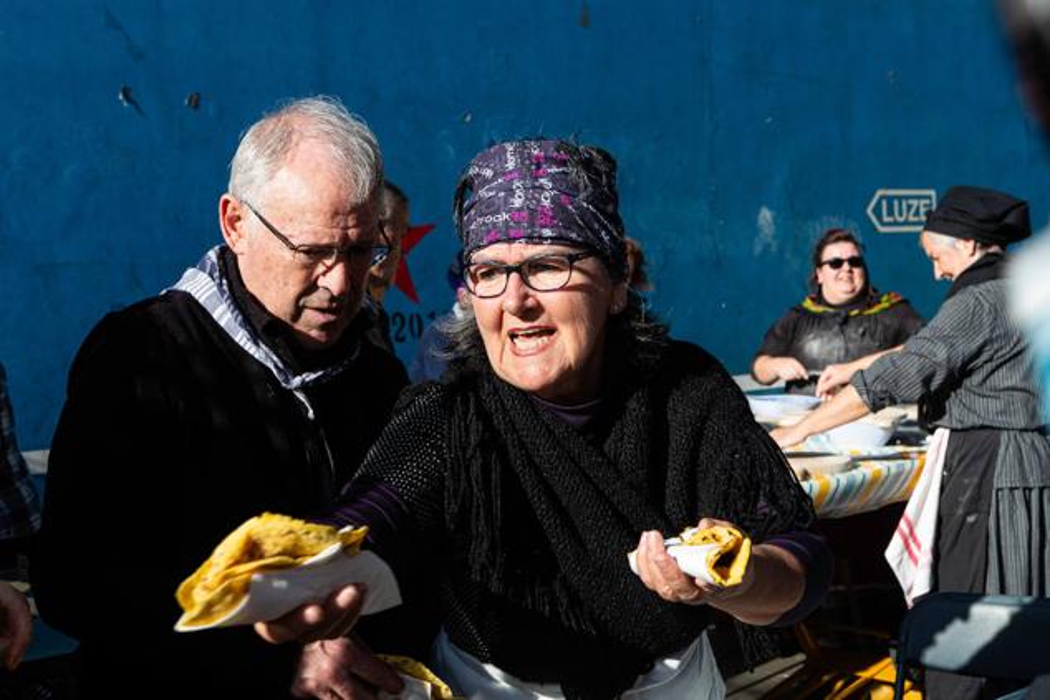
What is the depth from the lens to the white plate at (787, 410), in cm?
502.9
